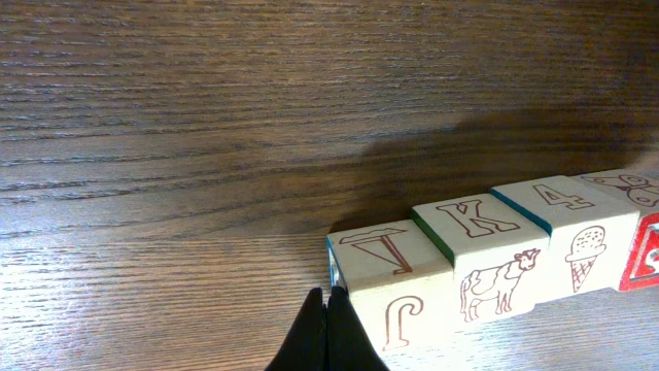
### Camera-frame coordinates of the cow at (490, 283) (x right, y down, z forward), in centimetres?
(4.7, 2.9, 9.8)

